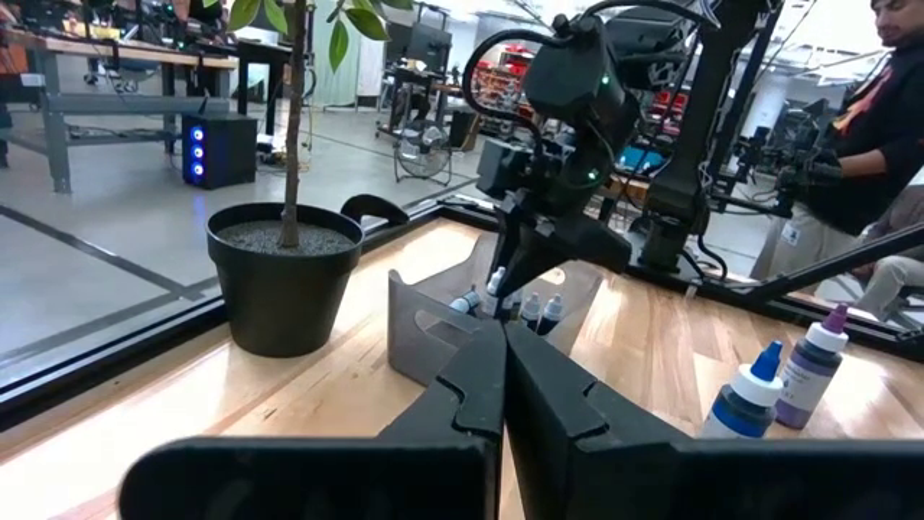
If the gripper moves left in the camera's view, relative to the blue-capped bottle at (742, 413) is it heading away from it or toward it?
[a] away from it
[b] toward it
a
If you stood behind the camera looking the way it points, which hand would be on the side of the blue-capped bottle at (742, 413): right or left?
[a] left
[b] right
b
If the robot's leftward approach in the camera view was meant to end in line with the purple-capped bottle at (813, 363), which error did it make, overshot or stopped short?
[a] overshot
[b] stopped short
a
